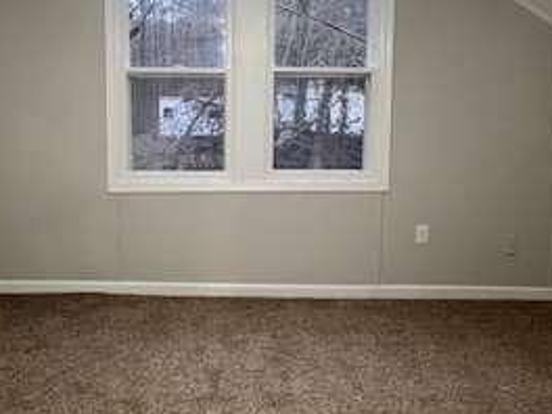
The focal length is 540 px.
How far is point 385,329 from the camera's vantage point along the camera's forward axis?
3.17 meters

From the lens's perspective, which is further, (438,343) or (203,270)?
(203,270)

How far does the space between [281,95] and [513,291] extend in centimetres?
200

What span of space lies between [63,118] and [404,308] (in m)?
2.48

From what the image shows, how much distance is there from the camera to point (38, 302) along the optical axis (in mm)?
3398

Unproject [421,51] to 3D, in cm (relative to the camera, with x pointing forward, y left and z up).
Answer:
(345, -92, 101)

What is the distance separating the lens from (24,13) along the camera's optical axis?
324 centimetres

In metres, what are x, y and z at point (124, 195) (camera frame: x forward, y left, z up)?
(3.47, 1.00, 0.09)

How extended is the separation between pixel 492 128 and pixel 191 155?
1.97 m

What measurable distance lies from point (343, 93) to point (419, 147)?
0.60 meters

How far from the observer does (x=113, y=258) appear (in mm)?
3532

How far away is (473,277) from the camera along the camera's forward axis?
369 centimetres

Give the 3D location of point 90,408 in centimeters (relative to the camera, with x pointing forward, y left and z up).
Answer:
(227, 78, -83)

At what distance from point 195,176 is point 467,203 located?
1.79 meters

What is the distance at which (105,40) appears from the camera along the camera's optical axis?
3.30m

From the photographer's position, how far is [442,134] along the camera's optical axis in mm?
3540

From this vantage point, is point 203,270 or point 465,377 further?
point 203,270

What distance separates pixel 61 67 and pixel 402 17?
2194 millimetres

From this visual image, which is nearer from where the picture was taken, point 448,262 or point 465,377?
point 465,377

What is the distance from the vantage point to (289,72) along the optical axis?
3.47 m

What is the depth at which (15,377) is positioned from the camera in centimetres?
250
